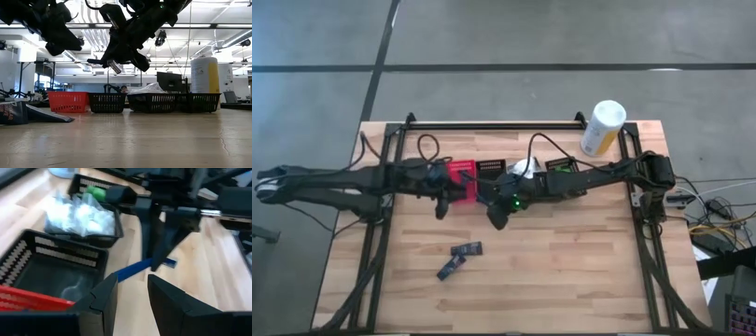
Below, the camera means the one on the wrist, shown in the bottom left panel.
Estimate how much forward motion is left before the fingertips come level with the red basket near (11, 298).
7.2 cm.
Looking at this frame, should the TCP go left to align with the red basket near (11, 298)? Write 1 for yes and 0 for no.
1
